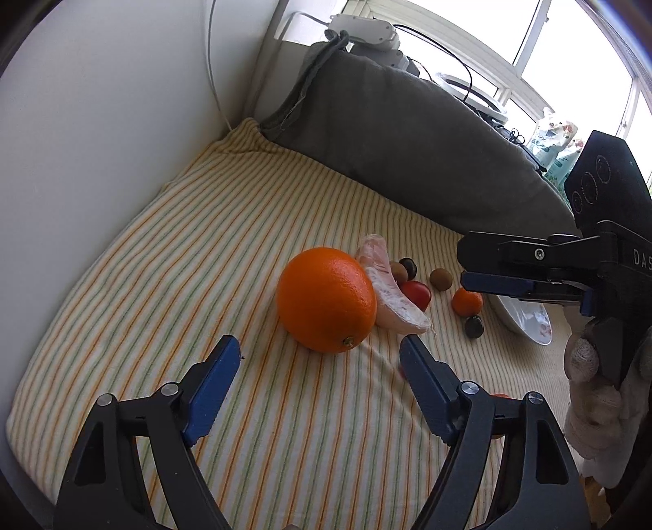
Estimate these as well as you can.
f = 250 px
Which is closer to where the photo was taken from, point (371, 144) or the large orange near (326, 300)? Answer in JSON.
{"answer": "large orange near (326, 300)"}

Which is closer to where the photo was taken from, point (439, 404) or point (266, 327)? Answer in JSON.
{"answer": "point (439, 404)"}

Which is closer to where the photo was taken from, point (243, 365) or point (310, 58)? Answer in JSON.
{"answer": "point (243, 365)"}

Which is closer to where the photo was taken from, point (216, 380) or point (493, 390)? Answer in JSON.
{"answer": "point (216, 380)"}

